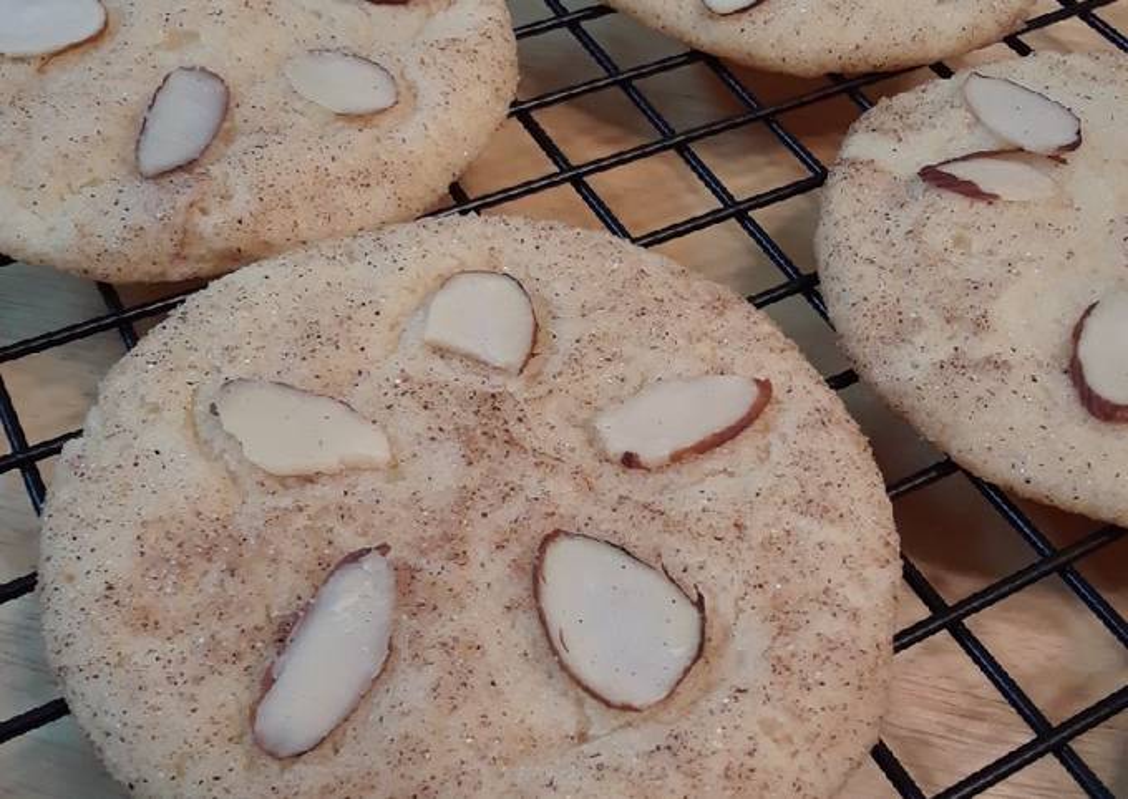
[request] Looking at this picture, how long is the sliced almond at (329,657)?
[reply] 0.7 inches
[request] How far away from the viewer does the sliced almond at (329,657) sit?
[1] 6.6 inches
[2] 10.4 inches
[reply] 1
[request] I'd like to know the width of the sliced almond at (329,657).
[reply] 0.3 inches
